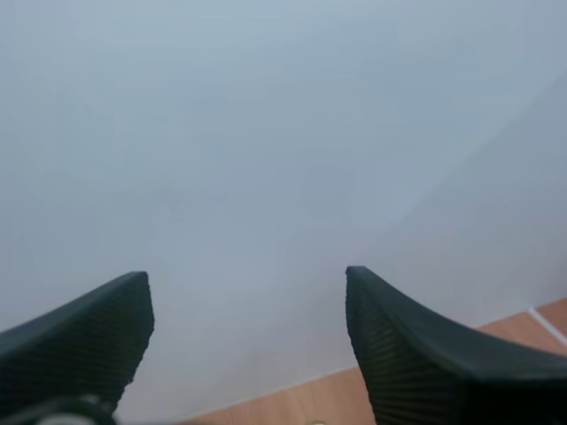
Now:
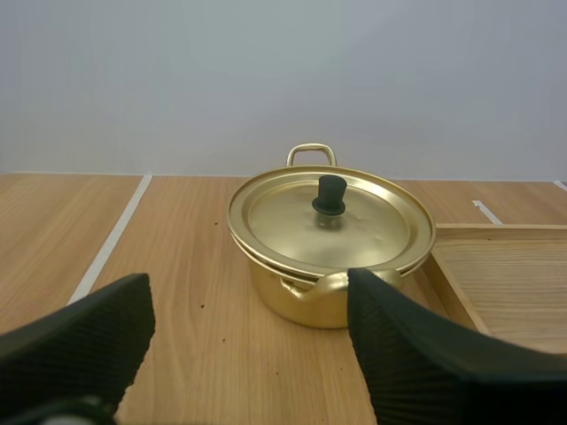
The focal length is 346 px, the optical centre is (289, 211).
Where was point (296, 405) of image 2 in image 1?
out of view
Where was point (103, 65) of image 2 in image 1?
hidden
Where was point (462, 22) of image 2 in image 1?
[423, 241]
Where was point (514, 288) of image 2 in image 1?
out of view
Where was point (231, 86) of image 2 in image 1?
[204, 354]
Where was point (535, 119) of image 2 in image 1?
[503, 277]
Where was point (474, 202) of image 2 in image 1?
hidden
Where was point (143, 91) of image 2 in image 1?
hidden
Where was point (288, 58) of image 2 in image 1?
[257, 318]
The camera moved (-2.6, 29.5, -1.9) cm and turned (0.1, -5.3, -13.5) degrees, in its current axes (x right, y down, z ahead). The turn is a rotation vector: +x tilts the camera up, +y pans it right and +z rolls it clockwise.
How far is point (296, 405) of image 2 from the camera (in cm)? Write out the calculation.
In image 1: out of view, so can't triangulate
Depth by eye ~ 22.3 cm
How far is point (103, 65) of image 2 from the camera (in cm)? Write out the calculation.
In image 1: hidden, so can't triangulate
Depth by eye ~ 39.7 cm
